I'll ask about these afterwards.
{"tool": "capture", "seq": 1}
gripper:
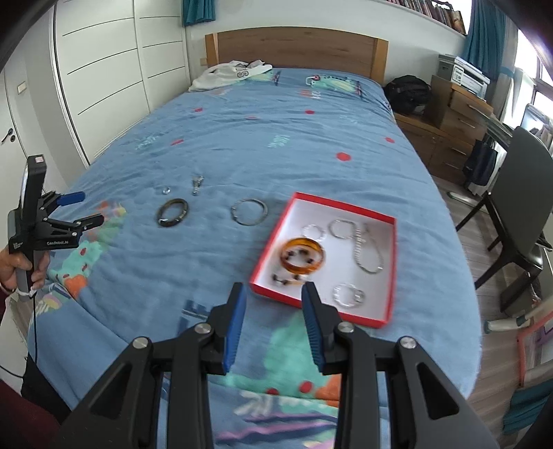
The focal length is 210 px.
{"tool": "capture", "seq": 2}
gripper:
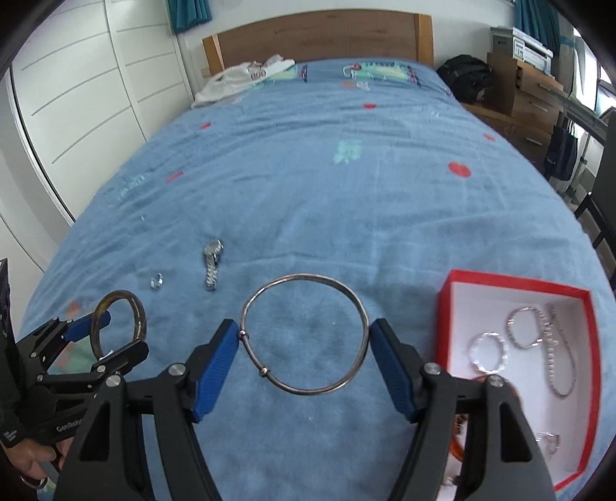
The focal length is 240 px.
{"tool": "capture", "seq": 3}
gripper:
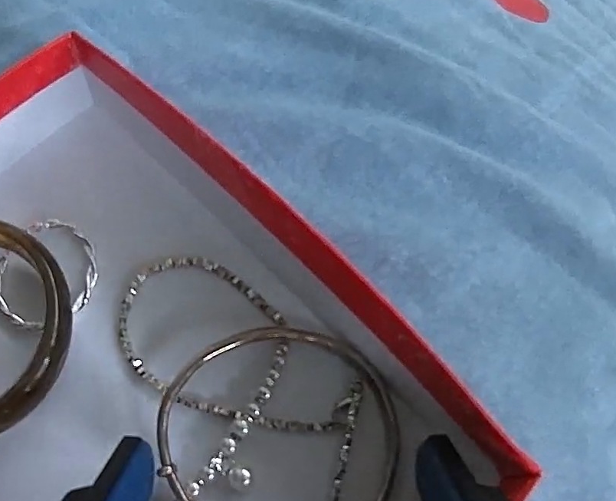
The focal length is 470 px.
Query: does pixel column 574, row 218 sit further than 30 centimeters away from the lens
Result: no
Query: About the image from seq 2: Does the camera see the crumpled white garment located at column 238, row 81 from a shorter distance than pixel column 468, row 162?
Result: no
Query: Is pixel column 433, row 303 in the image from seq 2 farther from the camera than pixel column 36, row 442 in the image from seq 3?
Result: yes
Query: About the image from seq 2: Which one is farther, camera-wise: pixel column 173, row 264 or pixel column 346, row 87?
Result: pixel column 346, row 87
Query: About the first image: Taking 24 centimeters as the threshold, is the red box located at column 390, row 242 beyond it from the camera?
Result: yes
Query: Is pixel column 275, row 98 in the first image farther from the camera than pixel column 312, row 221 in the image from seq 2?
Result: yes
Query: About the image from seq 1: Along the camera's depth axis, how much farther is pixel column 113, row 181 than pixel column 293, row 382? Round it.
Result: 29 centimeters
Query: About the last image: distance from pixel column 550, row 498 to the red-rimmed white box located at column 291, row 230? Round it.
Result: 12 centimeters
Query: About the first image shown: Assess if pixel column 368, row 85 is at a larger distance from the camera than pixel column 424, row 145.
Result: no
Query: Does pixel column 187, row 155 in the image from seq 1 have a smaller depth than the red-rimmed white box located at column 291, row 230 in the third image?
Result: no
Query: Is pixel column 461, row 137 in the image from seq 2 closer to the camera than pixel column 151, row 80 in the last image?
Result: no
